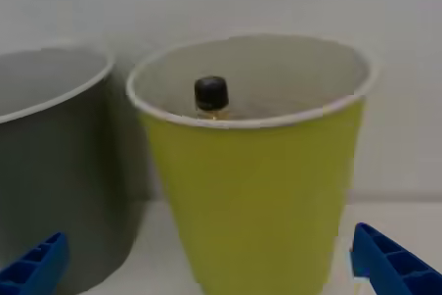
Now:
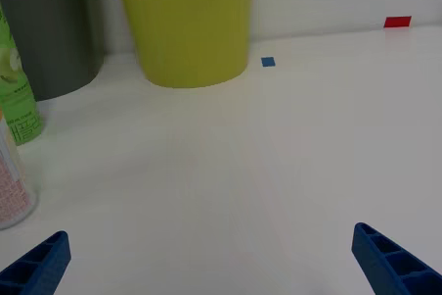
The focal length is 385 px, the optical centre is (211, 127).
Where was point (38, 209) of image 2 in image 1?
out of view
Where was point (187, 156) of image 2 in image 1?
out of view
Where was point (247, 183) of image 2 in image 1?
out of view
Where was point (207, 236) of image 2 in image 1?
out of view
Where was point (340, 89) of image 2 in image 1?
out of view
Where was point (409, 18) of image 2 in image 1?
out of view
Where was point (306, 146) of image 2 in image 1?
out of view
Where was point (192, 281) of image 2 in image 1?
out of view
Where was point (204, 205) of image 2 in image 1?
out of view
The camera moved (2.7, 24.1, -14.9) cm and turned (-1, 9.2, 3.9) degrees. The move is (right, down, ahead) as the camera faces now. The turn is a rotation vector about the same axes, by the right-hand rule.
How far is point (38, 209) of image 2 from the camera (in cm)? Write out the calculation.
In image 1: out of view, so can't triangulate
Depth by eye: about 33.6 cm
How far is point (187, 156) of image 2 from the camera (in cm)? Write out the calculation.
In image 1: out of view, so can't triangulate
Depth by eye: about 38.7 cm
